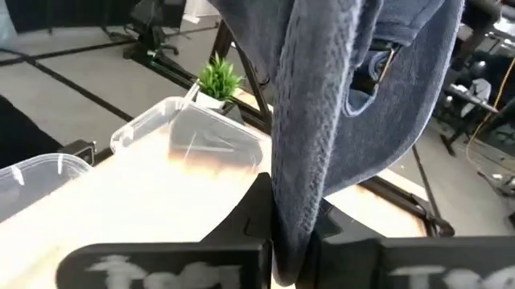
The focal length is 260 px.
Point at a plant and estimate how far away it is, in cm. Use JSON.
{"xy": [220, 80], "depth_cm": 66.5}
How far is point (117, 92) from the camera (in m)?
2.262
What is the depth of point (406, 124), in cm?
11.1
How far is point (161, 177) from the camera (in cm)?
51.7
